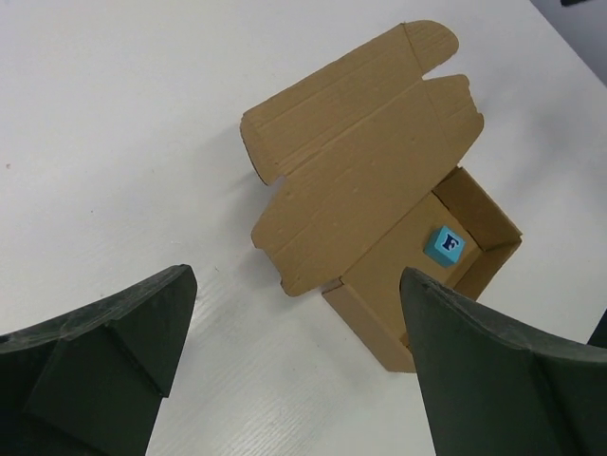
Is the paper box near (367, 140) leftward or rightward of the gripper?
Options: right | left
right

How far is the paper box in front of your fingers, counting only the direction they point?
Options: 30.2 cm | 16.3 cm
16.3 cm

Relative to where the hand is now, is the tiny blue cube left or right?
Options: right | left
right

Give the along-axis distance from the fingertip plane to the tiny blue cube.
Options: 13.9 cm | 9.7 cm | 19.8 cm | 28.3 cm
13.9 cm

